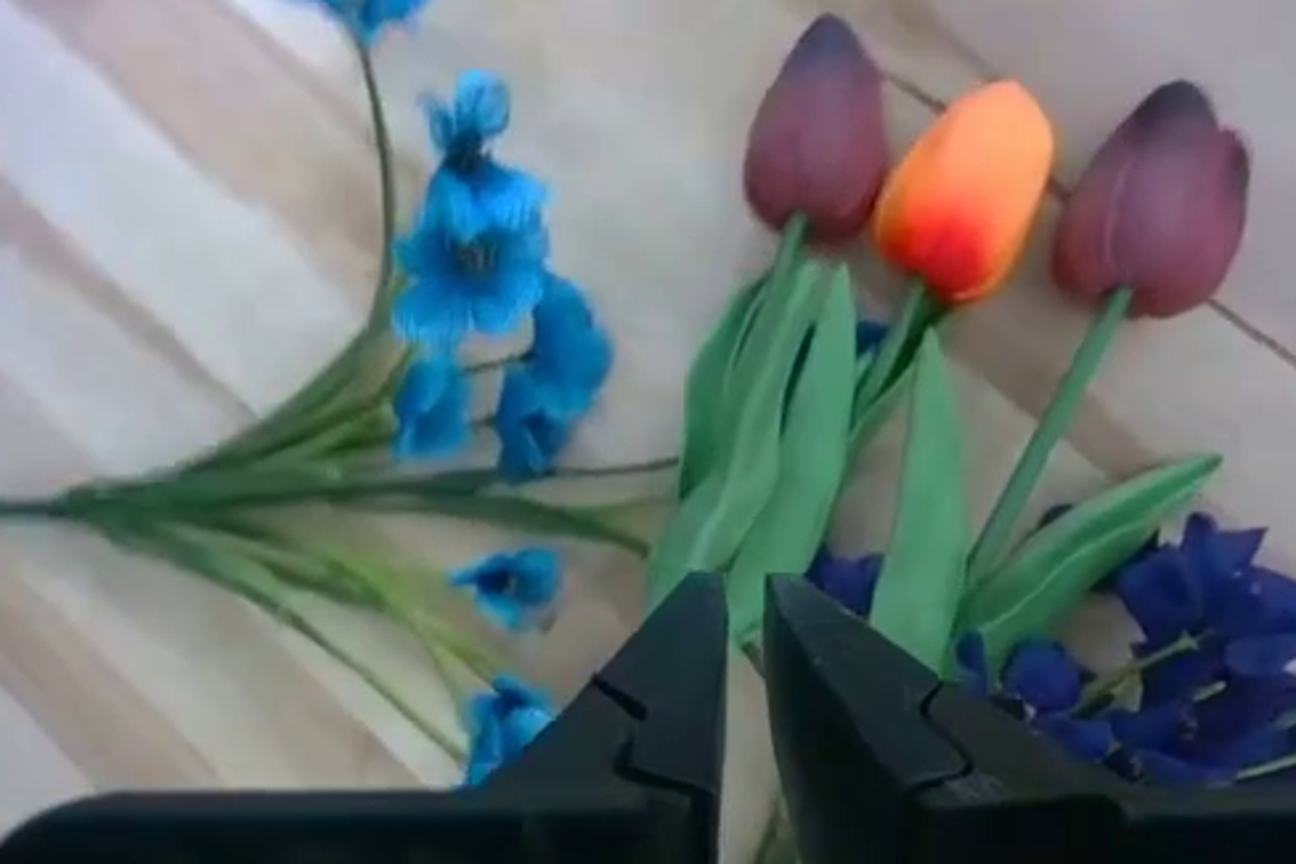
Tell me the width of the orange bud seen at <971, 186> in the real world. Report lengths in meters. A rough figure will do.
Around 0.04 m, I'd say.
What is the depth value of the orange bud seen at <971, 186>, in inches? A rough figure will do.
It's roughly 7 in from the lens.
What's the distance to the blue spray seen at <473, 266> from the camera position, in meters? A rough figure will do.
Looks like 0.20 m.
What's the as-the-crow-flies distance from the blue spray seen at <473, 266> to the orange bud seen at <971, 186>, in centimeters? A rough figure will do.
Looks like 11 cm.
